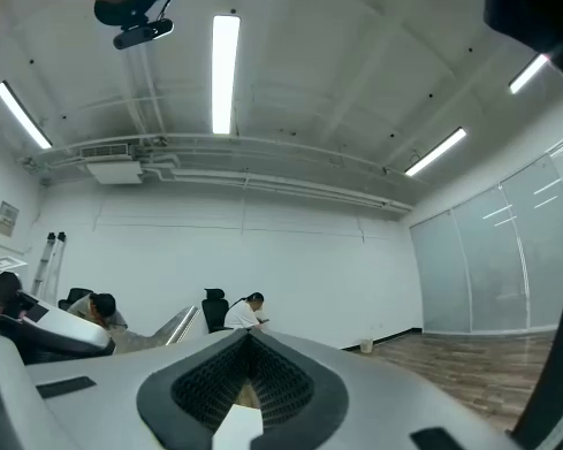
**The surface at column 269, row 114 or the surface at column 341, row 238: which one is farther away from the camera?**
surface at column 341, row 238

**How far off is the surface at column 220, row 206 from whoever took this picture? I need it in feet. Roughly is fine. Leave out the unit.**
9

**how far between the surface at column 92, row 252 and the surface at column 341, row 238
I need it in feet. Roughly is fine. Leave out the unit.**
14

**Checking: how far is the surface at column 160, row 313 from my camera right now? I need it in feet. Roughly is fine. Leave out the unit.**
6

